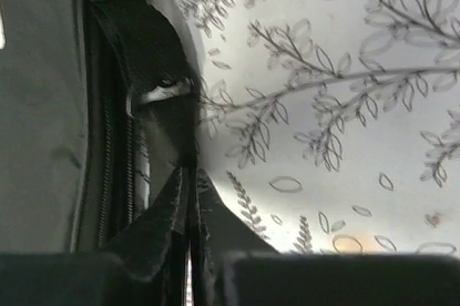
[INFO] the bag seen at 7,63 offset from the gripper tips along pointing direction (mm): 22
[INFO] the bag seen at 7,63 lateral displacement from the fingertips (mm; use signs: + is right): -57
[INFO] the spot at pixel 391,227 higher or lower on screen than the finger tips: lower
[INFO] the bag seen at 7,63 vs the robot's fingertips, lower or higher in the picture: higher
